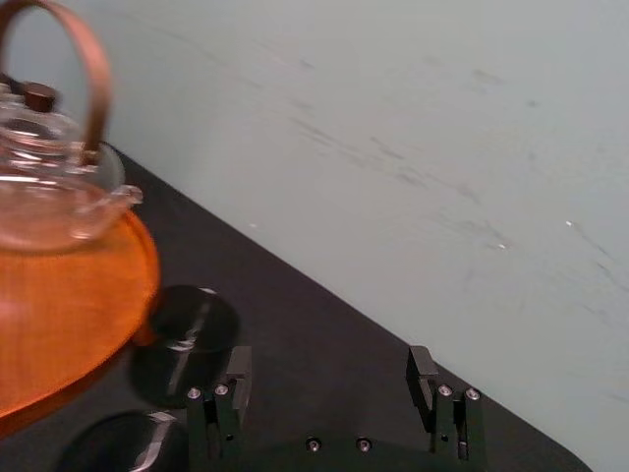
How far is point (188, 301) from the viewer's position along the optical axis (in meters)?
0.29

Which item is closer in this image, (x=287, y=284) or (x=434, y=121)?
(x=434, y=121)

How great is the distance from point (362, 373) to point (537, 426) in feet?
0.79

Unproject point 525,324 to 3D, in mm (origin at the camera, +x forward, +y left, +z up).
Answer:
(423, -229, -91)

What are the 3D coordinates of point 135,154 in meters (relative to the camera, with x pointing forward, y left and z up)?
(0.555, 0.262, 0.125)

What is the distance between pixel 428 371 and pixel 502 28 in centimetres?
34.3

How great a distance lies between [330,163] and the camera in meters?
0.45

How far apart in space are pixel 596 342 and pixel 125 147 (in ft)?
2.10

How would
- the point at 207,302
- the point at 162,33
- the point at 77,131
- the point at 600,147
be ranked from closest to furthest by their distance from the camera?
the point at 207,302 < the point at 77,131 < the point at 600,147 < the point at 162,33

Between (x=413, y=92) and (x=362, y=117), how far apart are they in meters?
0.06

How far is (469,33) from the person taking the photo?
1.207 ft

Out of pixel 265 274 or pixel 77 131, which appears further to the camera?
pixel 265 274

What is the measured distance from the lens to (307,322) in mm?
409

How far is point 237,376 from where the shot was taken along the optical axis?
6.30 inches

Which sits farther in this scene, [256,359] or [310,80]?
[310,80]

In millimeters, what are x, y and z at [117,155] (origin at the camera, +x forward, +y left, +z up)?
(541, 280, 121)

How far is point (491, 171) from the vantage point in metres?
0.39

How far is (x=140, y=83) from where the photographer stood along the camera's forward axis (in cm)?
51.9

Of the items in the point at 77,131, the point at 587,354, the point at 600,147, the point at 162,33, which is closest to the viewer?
the point at 77,131

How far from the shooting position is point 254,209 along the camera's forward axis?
0.51m

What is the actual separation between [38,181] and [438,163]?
0.36 metres

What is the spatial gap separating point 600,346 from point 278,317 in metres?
0.34

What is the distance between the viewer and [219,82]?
1.559 feet
